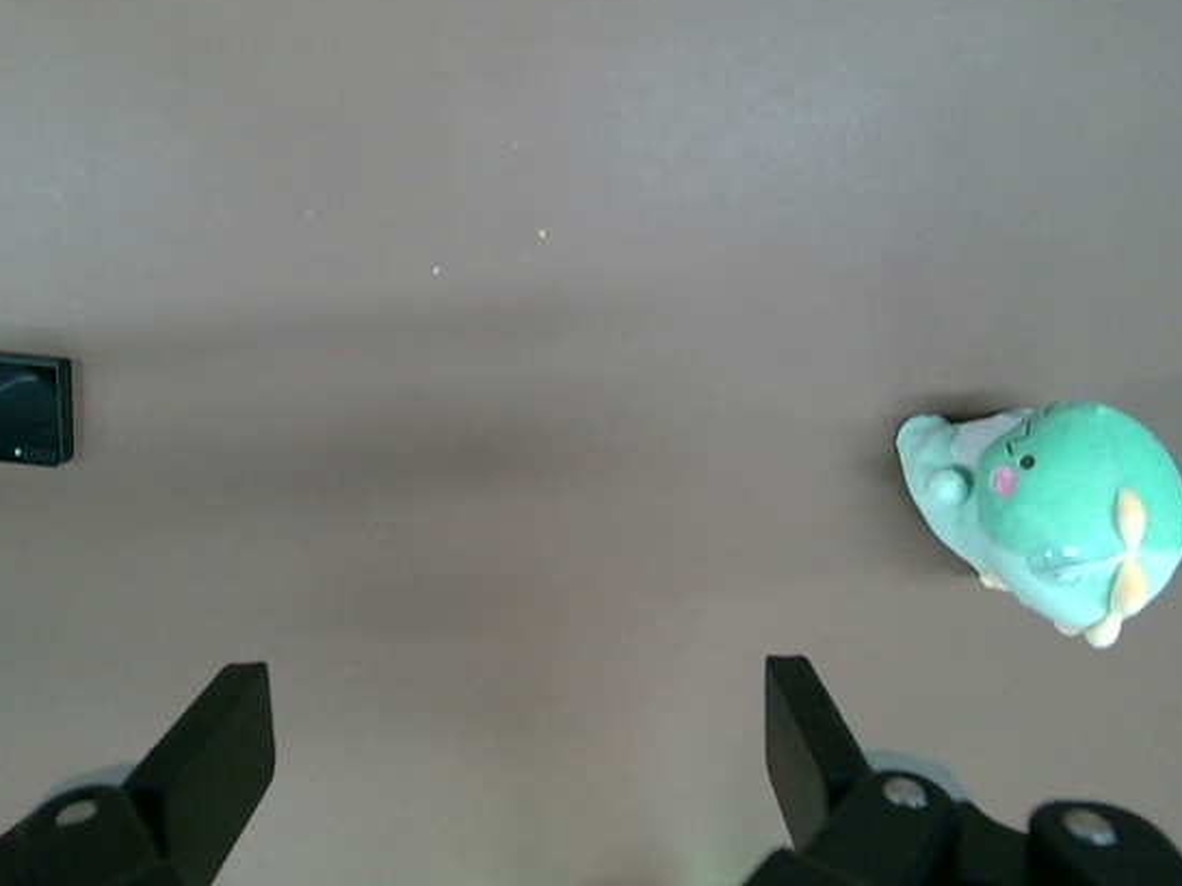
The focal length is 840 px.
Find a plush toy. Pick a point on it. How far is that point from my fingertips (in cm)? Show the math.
Where the fingertips would meet: pixel (519, 674), depth ≈ 16.4 cm
Plush toy: pixel (1057, 497), depth ≈ 43.8 cm
Forward = object depth - fingertip depth = 43.8 - 16.4 = 27.4 cm
Right of the fingertips ≈ 26.5 cm
Down from the fingertips ≈ 0.7 cm
Total distance = √(forward² + right² + down²) = √(27.4² + 26.5² + 0.7²) = 38.1 cm
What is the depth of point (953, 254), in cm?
57.7
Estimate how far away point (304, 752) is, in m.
0.684
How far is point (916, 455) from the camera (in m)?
0.562
